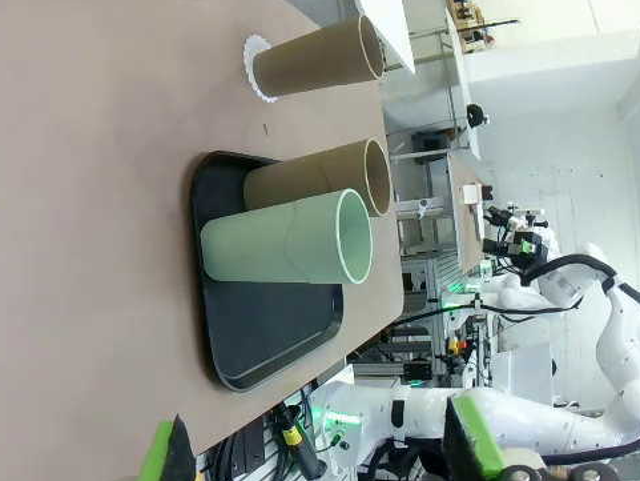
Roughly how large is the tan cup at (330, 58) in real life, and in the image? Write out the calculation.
Real size ≈ 16.7 cm
Opposite edges: (257, 80), (379, 44)
Size in the image = √((379 − 257)² + (80 − 44)²) = 127 px
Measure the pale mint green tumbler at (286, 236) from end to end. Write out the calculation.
Real size ≈ 17.0 cm
Opposite edges: (201, 236), (371, 236)
Size in the image = 371 − 201 = 170 px
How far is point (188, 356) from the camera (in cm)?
45.2
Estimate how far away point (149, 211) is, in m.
0.426
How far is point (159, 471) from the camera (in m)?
0.097
